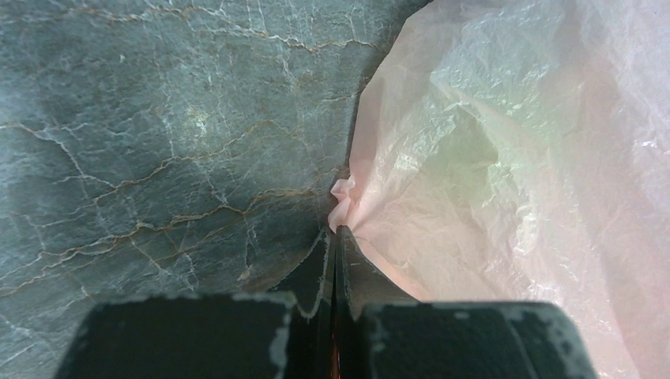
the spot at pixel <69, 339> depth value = 98 millimetres
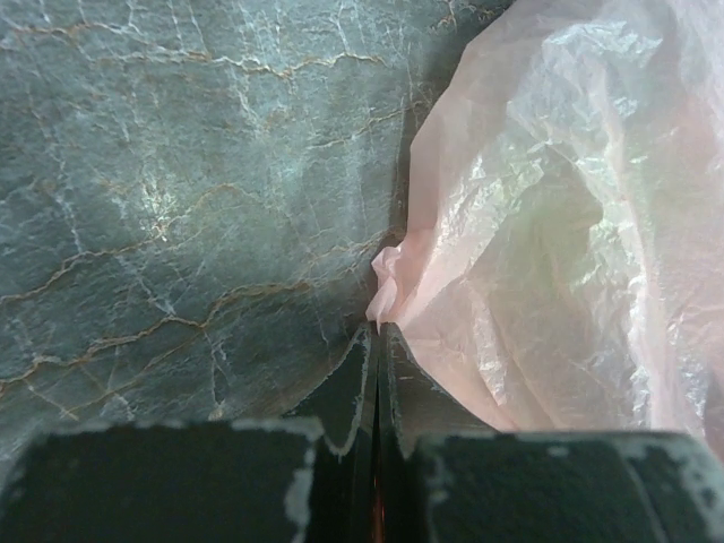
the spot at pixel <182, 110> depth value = 105 millimetres
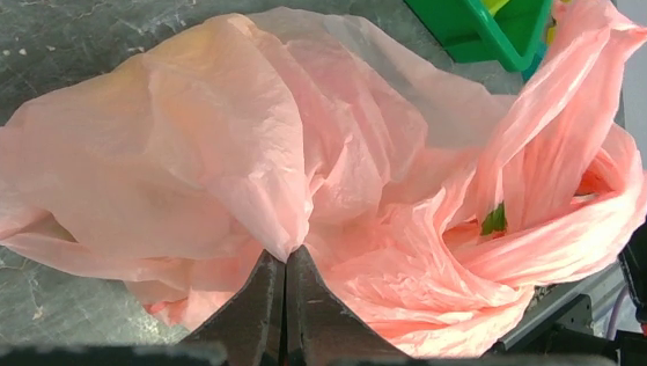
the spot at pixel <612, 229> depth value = 188 millimetres
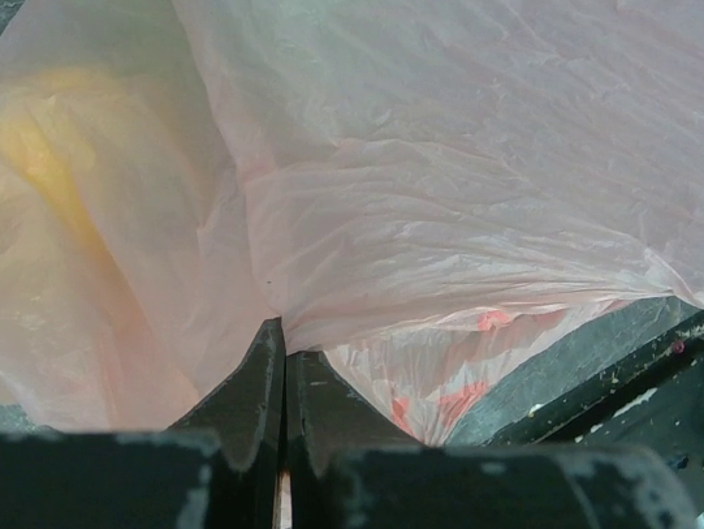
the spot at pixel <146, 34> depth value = 250 millimetres
